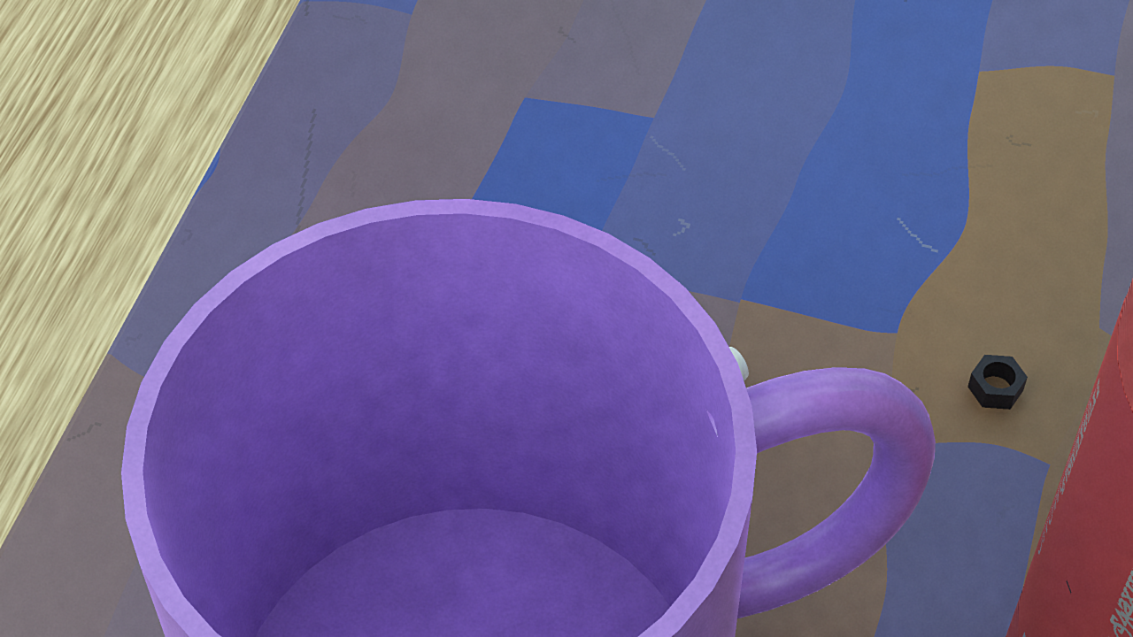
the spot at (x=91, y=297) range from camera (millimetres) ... 1329
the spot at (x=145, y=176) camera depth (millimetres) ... 1394
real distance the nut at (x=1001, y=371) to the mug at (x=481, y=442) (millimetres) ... 111
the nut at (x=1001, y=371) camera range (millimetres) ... 399
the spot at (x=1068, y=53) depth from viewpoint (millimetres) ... 456
